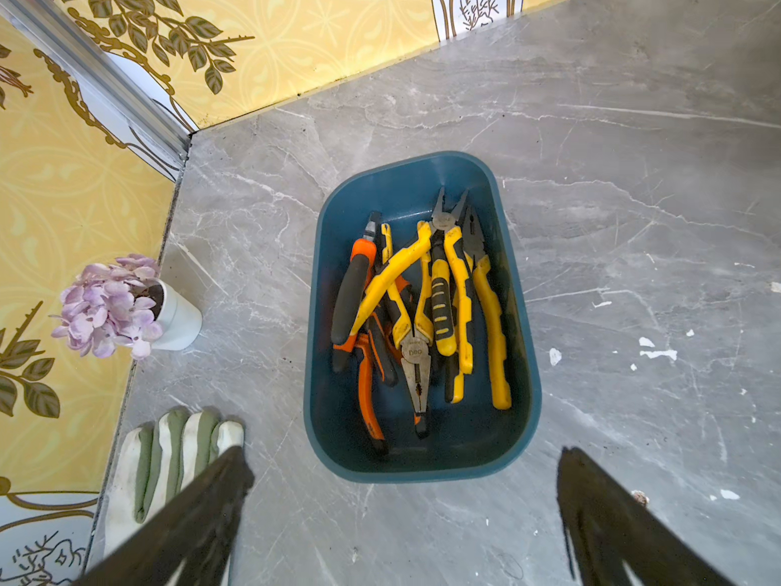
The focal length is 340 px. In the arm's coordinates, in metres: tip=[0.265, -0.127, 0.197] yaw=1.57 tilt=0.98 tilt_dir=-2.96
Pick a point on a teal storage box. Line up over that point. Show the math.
Teal storage box: pixel (479, 438)
Going straight down, the gripper lands at: (451, 466)
Offset right in the picture ≈ 0.016 m
Offset up in the picture ≈ 0.018 m
Picture right, in the arm's axes = (cos(yaw), sin(yaw)) = (cos(1.57), sin(1.57)) = (0.001, 1.000)
Picture up, in the arm's axes = (-sin(yaw), cos(yaw)) = (-1.000, 0.001)
Move = offset right · picture right + offset up · picture up = 0.016 · (0.001, 1.000) + 0.018 · (-1.000, 0.001) = (-0.018, 0.016) m
Target = tip + move = (0.265, -0.127) + (-0.018, 0.016) = (0.247, -0.111) m
Length of the move = √((-0.018)² + 0.016²) = 0.024 m
Lined up before the move (within 0.02 m)? 0.024 ≥ 0.02, so no
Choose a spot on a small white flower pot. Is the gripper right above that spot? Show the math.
Small white flower pot: pixel (181, 319)
Going straight down, the gripper lands at: (451, 466)
Offset right in the picture ≈ -0.284 m
Offset up in the picture ≈ 0.131 m
Picture right, in the arm's axes = (cos(yaw), sin(yaw)) = (cos(1.57), sin(1.57)) = (0.001, 1.000)
Picture up, in the arm's axes = (-sin(yaw), cos(yaw)) = (-1.000, 0.001)
Move = offset right · picture right + offset up · picture up = -0.284 · (0.001, 1.000) + 0.131 · (-1.000, 0.001) = (-0.131, -0.284) m
Target = tip + move = (0.265, -0.127) + (-0.131, -0.284) = (0.134, -0.411) m
Length of the move = √((-0.131)² + (-0.284)²) = 0.313 m
Lined up (within 0.02 m)? 0.313 ≥ 0.02, so no
